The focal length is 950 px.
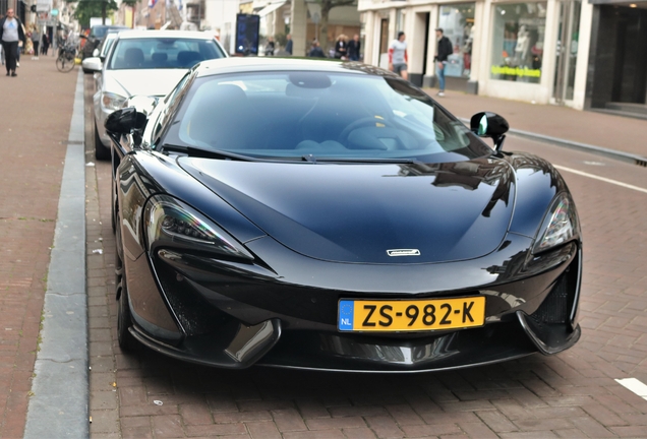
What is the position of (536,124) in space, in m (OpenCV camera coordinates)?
(4.28, -1.91, 19.00)

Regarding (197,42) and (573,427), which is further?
(197,42)

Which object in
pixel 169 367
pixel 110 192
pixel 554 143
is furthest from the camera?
pixel 554 143

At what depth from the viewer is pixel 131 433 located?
10.9ft

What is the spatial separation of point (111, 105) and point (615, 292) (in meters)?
6.37

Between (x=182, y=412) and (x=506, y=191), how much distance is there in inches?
63.5

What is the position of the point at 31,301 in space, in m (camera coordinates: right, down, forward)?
(-1.53, 0.43, 4.96)

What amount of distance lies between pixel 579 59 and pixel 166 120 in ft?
70.8

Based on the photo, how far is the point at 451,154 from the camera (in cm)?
455

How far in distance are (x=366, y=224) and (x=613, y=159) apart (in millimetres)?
11335

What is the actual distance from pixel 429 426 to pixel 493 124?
217cm

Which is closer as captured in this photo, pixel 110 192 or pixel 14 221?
pixel 14 221

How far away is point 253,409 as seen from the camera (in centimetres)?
359

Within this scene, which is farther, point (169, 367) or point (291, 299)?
point (169, 367)

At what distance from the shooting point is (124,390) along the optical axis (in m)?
3.75

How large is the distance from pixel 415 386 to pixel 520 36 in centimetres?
2587

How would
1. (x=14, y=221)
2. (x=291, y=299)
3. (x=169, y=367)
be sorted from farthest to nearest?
(x=14, y=221) → (x=169, y=367) → (x=291, y=299)

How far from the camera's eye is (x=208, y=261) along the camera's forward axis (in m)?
3.44

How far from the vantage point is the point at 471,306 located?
3445 mm

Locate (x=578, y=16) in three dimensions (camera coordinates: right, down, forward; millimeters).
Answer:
(6772, -5393, 25156)

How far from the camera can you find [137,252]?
3.77 m

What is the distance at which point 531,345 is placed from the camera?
363 centimetres

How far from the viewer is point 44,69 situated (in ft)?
113
